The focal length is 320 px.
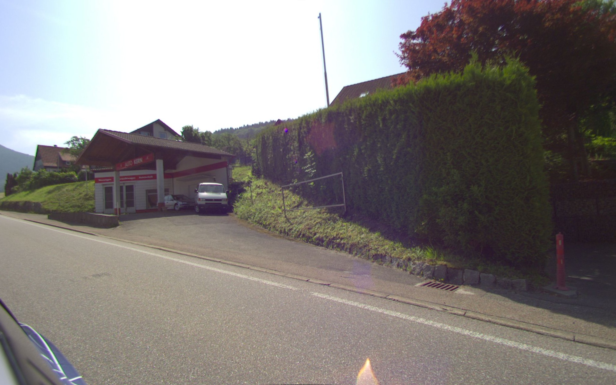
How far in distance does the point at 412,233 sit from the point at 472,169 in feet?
5.91

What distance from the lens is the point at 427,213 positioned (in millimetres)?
6295

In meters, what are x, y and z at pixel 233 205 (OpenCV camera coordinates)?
(-5.01, 0.96, 22.87)

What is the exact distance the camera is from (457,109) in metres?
5.88

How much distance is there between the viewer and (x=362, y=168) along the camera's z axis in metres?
8.44

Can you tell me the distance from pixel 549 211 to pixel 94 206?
118ft

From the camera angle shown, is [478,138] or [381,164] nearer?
[478,138]

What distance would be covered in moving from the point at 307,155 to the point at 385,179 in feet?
14.5

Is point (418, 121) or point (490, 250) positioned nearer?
point (490, 250)

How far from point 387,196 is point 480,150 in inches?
90.0

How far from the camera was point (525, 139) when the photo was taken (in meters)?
5.22

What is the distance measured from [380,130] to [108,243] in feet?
31.4

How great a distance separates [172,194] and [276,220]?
20.2 meters

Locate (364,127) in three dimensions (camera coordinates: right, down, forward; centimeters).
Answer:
(156, -159, 819)

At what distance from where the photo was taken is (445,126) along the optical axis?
6.01 metres

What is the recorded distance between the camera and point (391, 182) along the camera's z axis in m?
7.06

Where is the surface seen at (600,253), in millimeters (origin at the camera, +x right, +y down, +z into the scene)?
(6870, 1385, 7391)

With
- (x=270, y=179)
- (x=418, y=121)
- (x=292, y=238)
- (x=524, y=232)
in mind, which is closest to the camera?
(x=524, y=232)

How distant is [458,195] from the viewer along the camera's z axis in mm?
5782

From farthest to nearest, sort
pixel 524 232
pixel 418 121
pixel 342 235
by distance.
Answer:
pixel 342 235, pixel 418 121, pixel 524 232

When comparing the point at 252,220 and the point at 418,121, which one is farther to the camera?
the point at 252,220

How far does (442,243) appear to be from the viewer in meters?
6.24

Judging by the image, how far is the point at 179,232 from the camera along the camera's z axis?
1258 centimetres
